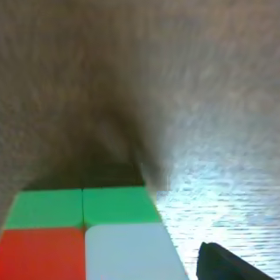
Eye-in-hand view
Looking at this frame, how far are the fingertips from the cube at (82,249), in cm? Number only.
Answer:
2.4
